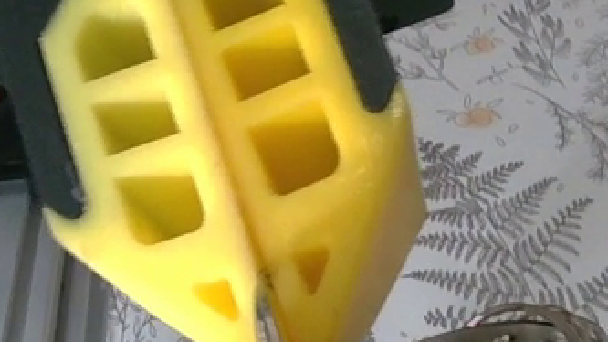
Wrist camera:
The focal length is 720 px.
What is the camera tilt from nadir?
38 degrees
